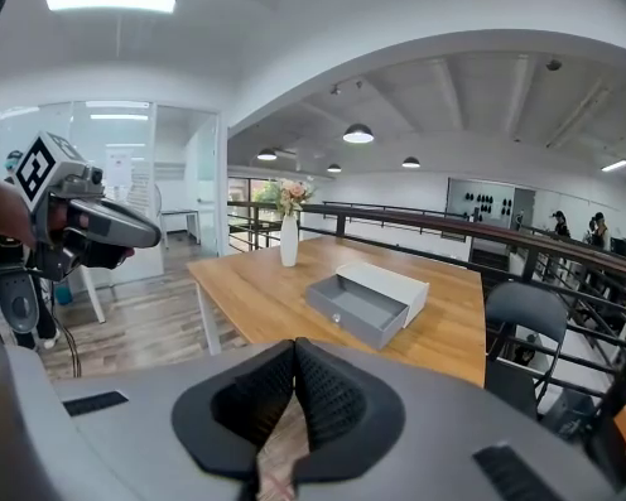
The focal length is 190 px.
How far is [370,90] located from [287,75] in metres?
2.745

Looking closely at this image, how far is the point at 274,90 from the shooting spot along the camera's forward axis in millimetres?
1767

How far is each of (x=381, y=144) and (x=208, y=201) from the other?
5.590 meters

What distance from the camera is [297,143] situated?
569.3cm

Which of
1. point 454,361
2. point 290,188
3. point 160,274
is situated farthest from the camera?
point 160,274

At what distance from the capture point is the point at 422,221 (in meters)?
1.104

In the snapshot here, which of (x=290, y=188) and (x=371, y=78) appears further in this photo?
(x=371, y=78)

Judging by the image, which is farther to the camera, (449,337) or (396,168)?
(396,168)

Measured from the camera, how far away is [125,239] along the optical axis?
0.140m

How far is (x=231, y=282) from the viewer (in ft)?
2.082

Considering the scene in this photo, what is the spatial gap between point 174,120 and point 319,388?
3.815 metres

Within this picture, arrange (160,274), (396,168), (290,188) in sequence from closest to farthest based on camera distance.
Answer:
(290,188)
(160,274)
(396,168)

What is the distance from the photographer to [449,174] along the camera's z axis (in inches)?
191.17

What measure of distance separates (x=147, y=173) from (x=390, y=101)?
521.5 centimetres

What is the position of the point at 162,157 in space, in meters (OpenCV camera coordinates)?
(-2.827, -1.767, 2.709)

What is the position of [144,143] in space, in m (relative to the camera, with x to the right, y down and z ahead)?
(-2.232, -1.438, 1.752)

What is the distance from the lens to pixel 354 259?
98.1cm

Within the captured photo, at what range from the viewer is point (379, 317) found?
1.652 ft

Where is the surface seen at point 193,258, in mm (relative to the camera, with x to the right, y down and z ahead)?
(-2158, 154, 3060)

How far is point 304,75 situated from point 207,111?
179.4 cm

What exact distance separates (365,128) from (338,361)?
3.636m

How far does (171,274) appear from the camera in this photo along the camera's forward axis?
7.773 ft
